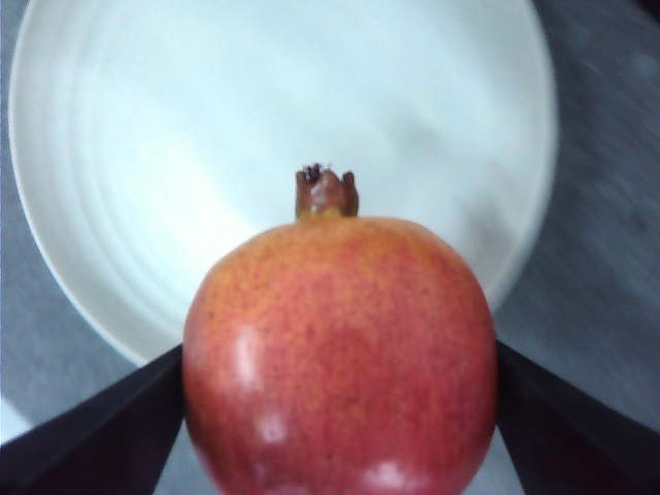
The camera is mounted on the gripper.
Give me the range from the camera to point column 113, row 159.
Roughly 201 mm from the viewpoint.
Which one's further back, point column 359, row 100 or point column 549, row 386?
It's point column 359, row 100.
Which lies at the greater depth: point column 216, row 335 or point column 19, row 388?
That's point column 19, row 388.
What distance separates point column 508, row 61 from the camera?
That's 177 mm.
